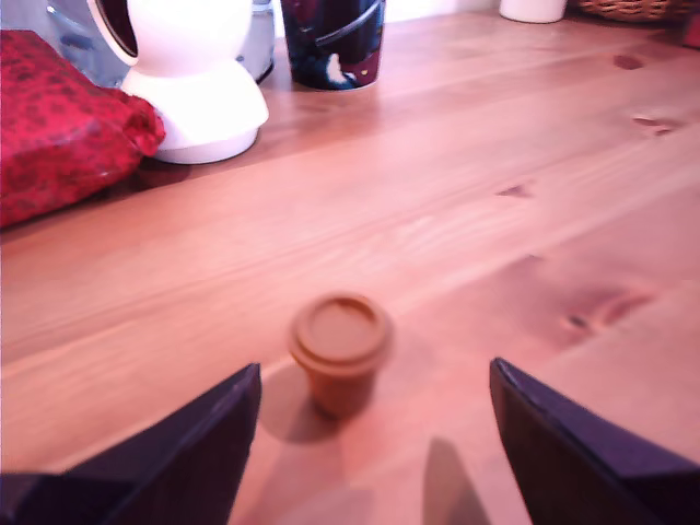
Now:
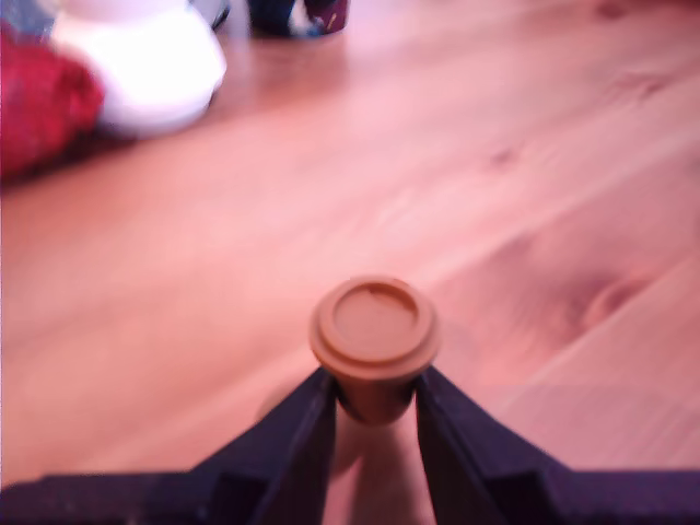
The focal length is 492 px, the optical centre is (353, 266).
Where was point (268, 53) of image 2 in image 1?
[307, 103]
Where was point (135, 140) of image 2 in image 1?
[188, 173]
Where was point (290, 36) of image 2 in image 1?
[326, 90]
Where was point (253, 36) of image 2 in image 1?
[294, 90]
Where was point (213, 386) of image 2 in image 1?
hidden
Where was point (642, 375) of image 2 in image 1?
[640, 376]
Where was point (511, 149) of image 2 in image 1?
[525, 182]
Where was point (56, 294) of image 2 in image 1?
[116, 294]
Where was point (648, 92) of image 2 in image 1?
[658, 135]
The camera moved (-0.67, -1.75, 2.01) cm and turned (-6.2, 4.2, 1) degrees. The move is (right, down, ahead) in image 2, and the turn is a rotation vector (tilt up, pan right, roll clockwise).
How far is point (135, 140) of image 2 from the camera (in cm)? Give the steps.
In image 1: (188, 173)
Lens distortion: small
Corrected for the turn = (188, 173) rotated by (6.2, -4.2, -1) degrees = (139, 116)
Shift in y = 116 − 140 = -24 px
Pixels from centre = 116 − 266 = -150 px
Depth = (focal length × move down − pixels from centre × move ahead) ÷ shift = (492 × (-1.75) − (-150) × 2.01) ÷ (-24) = (-861 − (-301.5)) ÷ (-24) = -559.5 ÷ (-24) = 23.3 cm
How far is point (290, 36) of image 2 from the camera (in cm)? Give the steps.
In image 1: (326, 90)
Lens distortion: small
Corrected for the turn = (326, 90) rotated by (6.2, -4.2, -1) degrees = (284, 27)
Shift in y = 27 − 36 = -9 px, too small to triangulate
Depth by eye ≈ 33.0 cm
